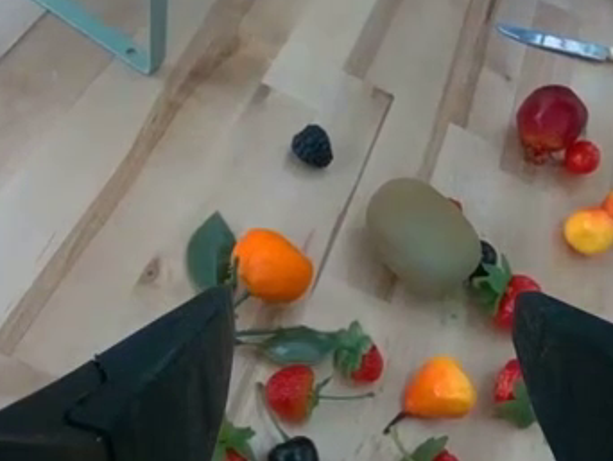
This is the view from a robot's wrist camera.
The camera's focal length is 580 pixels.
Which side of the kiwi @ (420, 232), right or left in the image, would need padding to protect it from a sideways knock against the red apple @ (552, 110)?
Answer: Right.
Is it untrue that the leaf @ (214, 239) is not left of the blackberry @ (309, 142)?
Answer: Yes.
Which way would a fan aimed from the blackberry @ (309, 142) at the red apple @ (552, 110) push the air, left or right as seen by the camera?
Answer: Right.
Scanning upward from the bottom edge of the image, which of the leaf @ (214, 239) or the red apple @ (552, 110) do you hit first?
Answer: The leaf.
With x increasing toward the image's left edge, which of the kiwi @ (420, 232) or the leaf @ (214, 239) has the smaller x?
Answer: The kiwi.
